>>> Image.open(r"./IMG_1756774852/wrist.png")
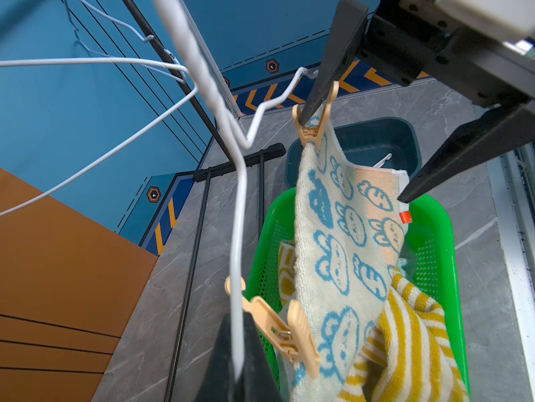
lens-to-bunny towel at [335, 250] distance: 21.2 centimeters.
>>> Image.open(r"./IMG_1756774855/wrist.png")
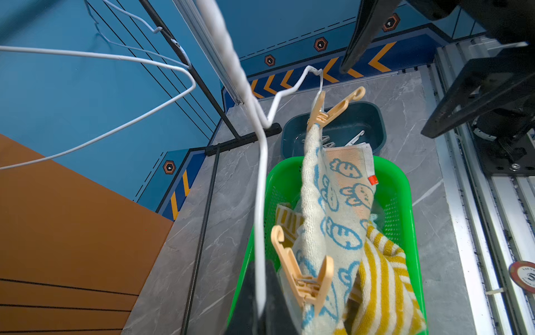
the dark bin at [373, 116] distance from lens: 47.3 centimeters.
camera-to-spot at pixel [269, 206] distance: 41.6 centimeters.
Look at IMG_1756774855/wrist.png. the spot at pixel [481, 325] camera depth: 26.9 centimeters.
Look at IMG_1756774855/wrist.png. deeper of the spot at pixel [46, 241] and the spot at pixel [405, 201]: The spot at pixel [46, 241].
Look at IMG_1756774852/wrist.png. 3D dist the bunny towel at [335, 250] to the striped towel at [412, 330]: 13.3 centimeters.
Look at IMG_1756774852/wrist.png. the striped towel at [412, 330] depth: 25.9 centimeters.
